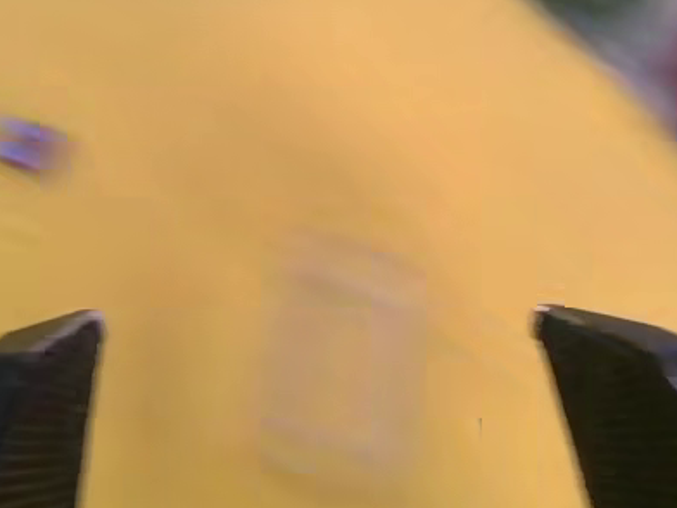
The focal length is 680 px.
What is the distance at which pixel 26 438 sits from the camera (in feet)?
0.213

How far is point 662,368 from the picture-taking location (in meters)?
0.073

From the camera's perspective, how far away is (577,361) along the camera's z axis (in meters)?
0.094

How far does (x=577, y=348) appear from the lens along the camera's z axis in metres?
0.094

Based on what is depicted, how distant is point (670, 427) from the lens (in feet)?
0.236

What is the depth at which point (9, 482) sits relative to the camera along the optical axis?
0.199 feet

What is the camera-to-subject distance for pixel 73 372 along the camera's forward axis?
0.085 m

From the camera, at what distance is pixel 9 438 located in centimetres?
6.1

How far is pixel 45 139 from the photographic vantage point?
204 mm
